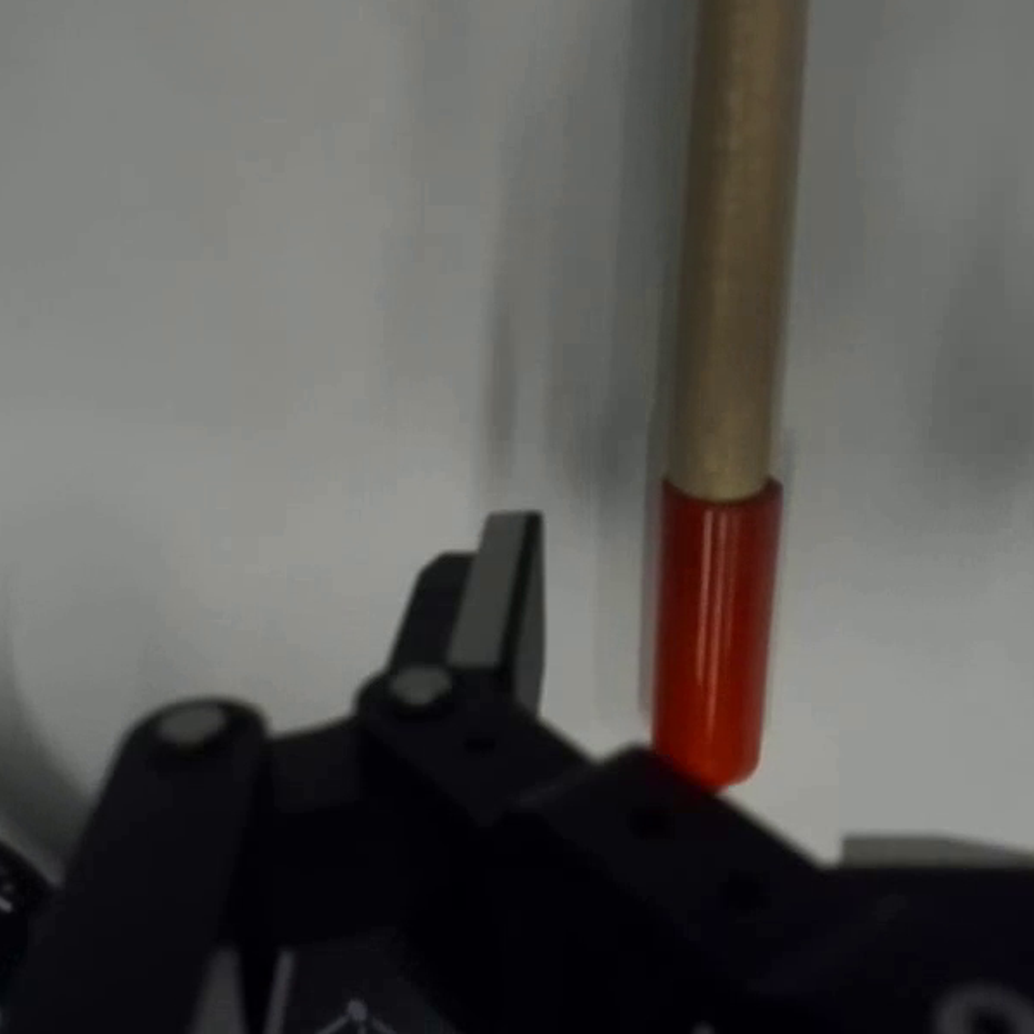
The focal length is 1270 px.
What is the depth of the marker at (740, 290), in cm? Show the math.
Physical size ≈ 1.4 cm
Endpoints: (679, 287), (786, 293)
Apparent size = √((786 − 679)² + (293 − 287)²) = 107 px
Distance from the camera = focal length × physical size ÷ apparent size = 1270 × 1.4 ÷ 107 = 16.6 cm
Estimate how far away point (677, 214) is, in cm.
17.0
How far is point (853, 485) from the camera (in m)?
0.183
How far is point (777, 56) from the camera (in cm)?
15.5
